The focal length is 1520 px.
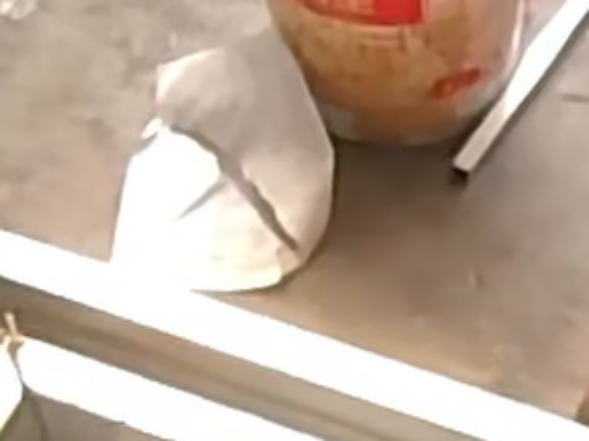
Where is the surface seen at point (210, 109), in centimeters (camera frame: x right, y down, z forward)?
(-9.2, -12.2, 166.4)

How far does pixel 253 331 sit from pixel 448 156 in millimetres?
1083

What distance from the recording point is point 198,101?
65.90 inches

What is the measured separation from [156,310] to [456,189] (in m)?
1.059

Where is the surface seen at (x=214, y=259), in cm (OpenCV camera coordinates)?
(-8.1, 3.9, 155.5)

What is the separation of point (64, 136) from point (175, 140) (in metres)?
0.160

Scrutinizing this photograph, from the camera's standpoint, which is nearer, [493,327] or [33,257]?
[33,257]

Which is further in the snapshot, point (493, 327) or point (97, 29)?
point (97, 29)

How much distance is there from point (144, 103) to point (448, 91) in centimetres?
38.9

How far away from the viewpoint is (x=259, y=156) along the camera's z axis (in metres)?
1.624

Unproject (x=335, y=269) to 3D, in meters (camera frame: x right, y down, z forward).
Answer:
(0.042, 0.050, 1.560)

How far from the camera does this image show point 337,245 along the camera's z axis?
5.167ft

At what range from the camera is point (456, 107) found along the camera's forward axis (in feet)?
5.234

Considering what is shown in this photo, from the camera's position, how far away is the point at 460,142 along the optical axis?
1.629 meters

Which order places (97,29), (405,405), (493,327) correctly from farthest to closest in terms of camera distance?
1. (97,29)
2. (493,327)
3. (405,405)

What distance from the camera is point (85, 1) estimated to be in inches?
72.38

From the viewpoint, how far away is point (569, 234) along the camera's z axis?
156.8cm

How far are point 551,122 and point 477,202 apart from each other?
0.468ft

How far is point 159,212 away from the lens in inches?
62.99

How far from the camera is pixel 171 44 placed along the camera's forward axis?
1799mm

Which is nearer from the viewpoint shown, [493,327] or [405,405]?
[405,405]

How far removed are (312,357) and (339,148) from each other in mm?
1144

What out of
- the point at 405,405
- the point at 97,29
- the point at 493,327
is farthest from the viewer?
the point at 97,29
